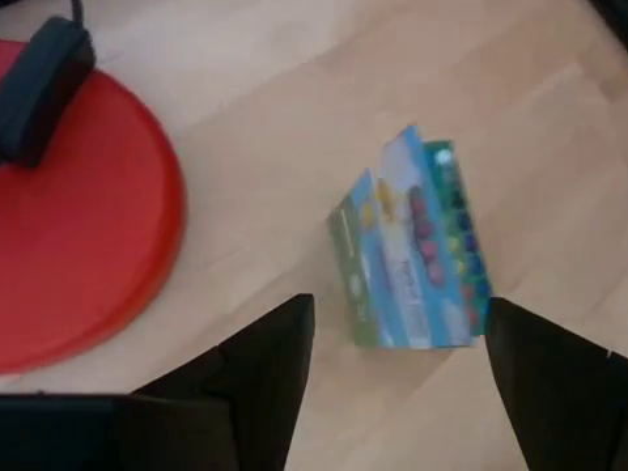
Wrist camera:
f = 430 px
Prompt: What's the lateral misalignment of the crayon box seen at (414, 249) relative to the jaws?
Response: 0.9 cm to the right.

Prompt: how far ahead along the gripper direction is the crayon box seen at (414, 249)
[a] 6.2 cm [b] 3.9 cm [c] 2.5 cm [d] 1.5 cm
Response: [b] 3.9 cm

